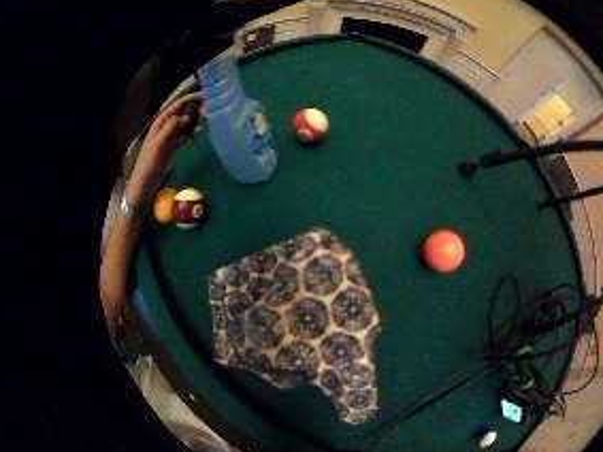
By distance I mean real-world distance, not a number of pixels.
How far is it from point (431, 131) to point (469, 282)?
1.149 feet

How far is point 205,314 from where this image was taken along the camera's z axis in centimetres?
20.3

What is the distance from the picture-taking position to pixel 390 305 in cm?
18.2

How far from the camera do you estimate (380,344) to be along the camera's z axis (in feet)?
0.549

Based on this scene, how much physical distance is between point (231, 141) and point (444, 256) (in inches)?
11.57

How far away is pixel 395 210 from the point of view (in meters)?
0.223

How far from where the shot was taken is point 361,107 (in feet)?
1.009

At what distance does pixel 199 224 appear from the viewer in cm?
25.0

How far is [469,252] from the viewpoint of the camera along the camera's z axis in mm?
177

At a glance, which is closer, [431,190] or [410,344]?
[410,344]

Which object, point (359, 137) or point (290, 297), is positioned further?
point (359, 137)

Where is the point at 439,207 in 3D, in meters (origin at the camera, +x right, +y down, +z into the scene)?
(0.234, -0.037, 0.212)

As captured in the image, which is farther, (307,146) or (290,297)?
(307,146)

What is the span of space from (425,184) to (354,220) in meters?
0.156

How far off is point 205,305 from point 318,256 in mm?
187

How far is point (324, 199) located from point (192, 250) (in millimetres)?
226

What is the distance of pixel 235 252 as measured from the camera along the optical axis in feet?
0.741

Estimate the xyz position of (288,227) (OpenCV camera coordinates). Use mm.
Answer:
(-18, 1, 229)

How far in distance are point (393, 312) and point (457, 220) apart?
200mm

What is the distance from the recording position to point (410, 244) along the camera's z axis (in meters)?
0.203

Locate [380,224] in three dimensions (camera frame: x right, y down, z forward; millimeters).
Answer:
(115, -3, 219)
